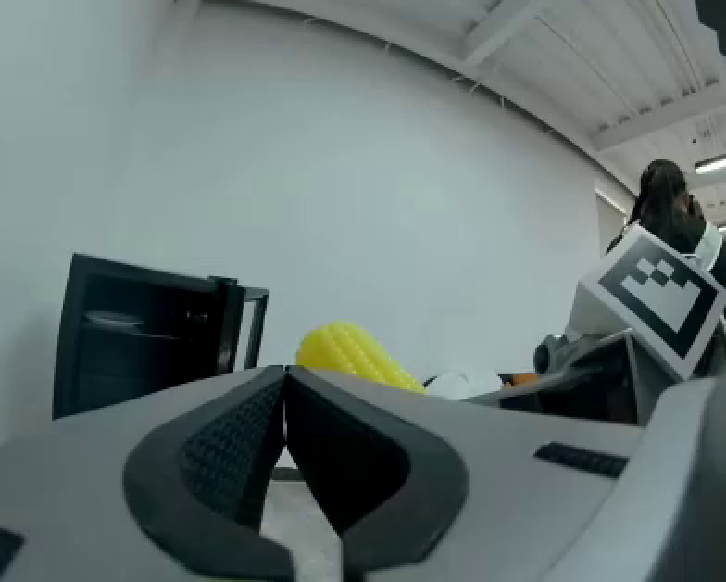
(1) how far away is point (441, 230) from the camera in this shot
Solution: 1.7 m
(2) how far away is the black fridge seen at (145, 330) from the camera in this shot
Solution: 0.6 m
(3) how far away is point (349, 95) from the camera in this shot
Solution: 1.4 m
(4) how far away is point (291, 468) from the camera in this shot
Solution: 1.5 m
